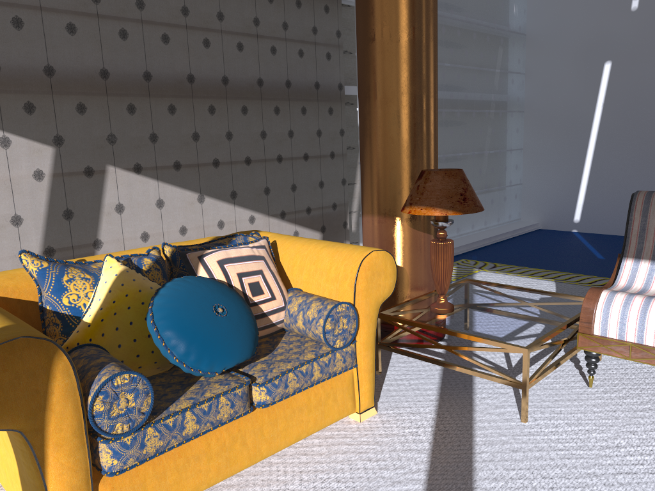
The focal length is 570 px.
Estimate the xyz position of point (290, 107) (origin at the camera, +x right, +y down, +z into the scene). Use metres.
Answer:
(-0.43, -1.27, 4.98)

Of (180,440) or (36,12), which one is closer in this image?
(180,440)

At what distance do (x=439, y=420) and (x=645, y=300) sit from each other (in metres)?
1.17

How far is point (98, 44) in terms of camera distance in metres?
3.73

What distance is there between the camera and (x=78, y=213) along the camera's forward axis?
3.76 meters

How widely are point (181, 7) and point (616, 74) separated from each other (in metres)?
5.34

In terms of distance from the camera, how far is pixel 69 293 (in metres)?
2.20

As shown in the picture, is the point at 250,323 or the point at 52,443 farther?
the point at 250,323

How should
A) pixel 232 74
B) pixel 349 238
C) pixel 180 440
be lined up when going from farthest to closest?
pixel 349 238, pixel 232 74, pixel 180 440

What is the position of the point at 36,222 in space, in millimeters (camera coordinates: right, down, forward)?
(-1913, -185, 3575)

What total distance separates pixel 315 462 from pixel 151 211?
2.46m

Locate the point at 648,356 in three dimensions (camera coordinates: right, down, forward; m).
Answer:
(1.47, 0.50, 2.69)

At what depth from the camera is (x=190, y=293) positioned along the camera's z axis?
2.20 meters

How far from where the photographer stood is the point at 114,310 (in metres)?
2.15

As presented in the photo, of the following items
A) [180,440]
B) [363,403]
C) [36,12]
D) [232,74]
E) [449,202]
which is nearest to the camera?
[180,440]

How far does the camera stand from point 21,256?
2.21 m

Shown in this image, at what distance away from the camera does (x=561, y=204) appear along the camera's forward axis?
7660mm

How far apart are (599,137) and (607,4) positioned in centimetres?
157

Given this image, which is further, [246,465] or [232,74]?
[232,74]

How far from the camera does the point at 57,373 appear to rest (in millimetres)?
1676

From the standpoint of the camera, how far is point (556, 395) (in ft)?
9.53

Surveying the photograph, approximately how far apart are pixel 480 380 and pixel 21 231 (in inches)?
114

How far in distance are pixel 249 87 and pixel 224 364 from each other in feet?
10.1
